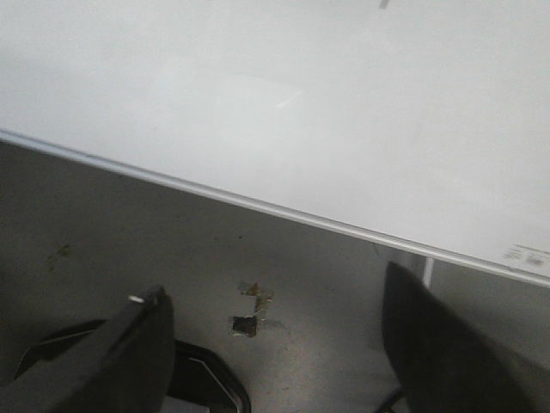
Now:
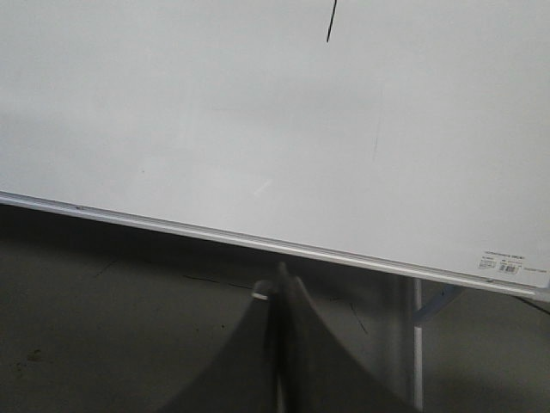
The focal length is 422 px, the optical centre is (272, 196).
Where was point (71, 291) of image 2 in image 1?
[95, 192]
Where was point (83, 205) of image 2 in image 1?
[92, 155]
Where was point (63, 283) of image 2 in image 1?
[86, 183]
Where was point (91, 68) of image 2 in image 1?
[87, 15]
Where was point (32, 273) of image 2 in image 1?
[56, 171]
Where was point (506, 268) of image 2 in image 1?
[533, 261]
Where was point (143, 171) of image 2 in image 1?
[152, 130]
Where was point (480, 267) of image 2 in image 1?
[506, 256]
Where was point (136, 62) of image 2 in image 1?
[138, 13]
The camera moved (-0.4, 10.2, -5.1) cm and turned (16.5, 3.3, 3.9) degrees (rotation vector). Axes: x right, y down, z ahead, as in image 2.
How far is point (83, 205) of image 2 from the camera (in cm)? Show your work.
In image 1: (92, 155)
Lens distortion: small
With the camera's turn undone = (92, 155) rotated by (-16.5, -3.3, -3.9) degrees = (61, 292)
Disparity in y = 292 - 205 = 87 px
Pixels from centre = 292 - 196 = 96 px
Depth = (focal length × move down - pixels from centre × move ahead) / disparity = (422 × 10.2 - 96 × (-5.1)) / 87 = (4304.4 - (-489.6)) / 87 = 4794 / 87 = 55.1 cm
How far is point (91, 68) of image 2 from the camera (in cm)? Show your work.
In image 1: (87, 15)
Lens distortion: small
With the camera's turn undone = (87, 15) rotated by (-16.5, -3.3, -3.9) degrees = (64, 156)
Disparity in y = 156 - 68 = 88 px
Pixels from centre = 156 - 196 = -40 px
Depth = (focal length × move down - pixels from centre × move ahead) / disparity = (422 × 10.2 - (-40) × (-5.1)) / 88 = (4304.4 - 204) / 88 = 4100.4 / 88 = 46.6 cm
